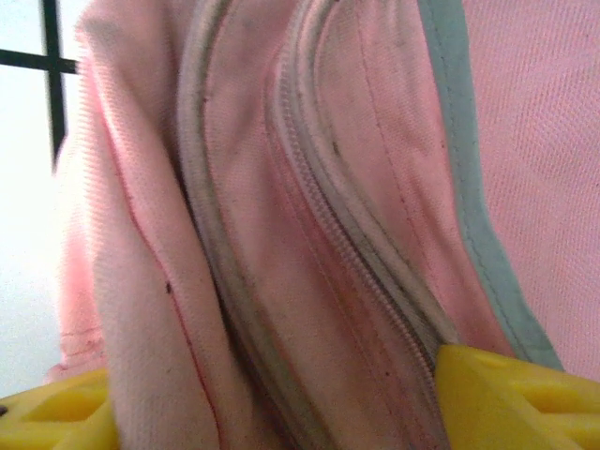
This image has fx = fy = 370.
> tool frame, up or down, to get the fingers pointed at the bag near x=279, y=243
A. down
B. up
B
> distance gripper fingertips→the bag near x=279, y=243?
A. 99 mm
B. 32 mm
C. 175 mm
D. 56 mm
B
